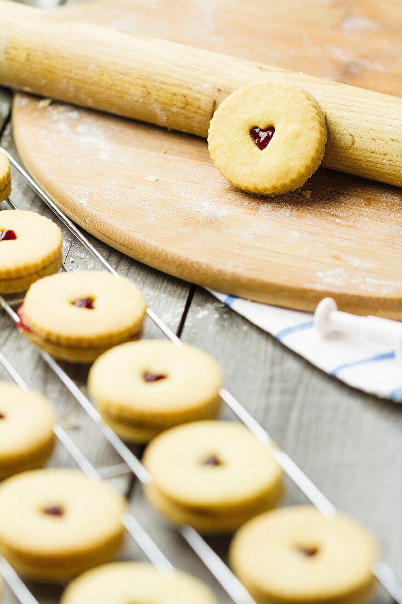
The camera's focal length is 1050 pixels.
Q: whats closer to the camera the stacked biscuit located at (x=211, y=475) or the point at (x=344, y=247)
A: stacked biscuit located at (x=211, y=475)
Q: For the log: distance between the stacked biscuit located at (x=211, y=475) and the point at (x=224, y=266)? Report lengths in millimetres.
A: 167
Q: The point at (x=299, y=304) is less than 890 mm from camera, true?
A: yes
Q: What's the camera depth reading for the point at (x=113, y=407)? Report lengths in millimetres.
A: 477
Q: Let me know the depth of the point at (x=224, y=266). Report lengths in millimetres.
A: 585
